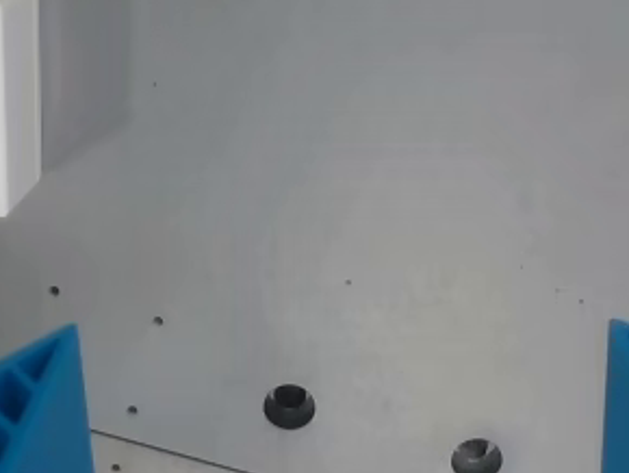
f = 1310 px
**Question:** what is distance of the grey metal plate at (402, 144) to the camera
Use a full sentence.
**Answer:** From the lens, the grey metal plate at (402, 144) is about 0.423 m away.

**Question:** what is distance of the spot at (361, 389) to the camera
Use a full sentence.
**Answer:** From the lens, the spot at (361, 389) is about 0.455 m away.

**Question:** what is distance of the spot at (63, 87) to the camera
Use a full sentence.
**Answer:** From the lens, the spot at (63, 87) is about 0.419 m away.

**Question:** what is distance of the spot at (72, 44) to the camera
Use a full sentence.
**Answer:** From the lens, the spot at (72, 44) is about 0.414 m away.

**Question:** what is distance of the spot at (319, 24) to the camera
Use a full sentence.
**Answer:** From the lens, the spot at (319, 24) is about 0.410 m away.

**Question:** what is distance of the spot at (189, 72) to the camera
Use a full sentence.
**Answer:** From the lens, the spot at (189, 72) is about 0.416 m away.

